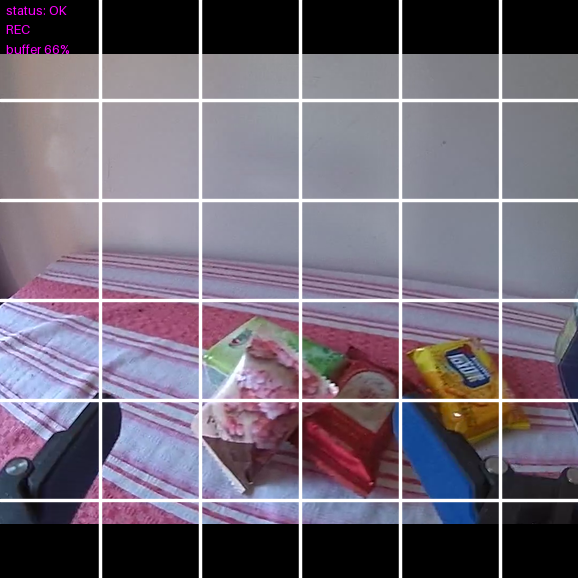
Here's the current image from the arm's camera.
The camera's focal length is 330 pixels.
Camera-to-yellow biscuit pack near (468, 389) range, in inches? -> 6.7
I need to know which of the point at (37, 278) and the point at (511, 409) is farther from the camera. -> point at (37, 278)
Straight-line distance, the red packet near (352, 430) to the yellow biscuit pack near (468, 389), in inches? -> 3.2
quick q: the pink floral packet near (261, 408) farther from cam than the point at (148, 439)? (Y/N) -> N
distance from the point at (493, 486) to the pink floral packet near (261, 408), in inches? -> 4.2
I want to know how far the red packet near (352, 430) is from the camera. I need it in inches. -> 5.7
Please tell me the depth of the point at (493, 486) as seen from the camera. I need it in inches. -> 2.3
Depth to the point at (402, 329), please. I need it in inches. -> 9.9
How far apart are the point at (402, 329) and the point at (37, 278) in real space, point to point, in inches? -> 17.0
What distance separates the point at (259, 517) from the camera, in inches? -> 5.1
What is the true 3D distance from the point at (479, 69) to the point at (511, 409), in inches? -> 10.5
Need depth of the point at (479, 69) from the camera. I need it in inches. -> 8.0
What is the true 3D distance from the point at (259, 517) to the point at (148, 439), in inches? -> 3.2
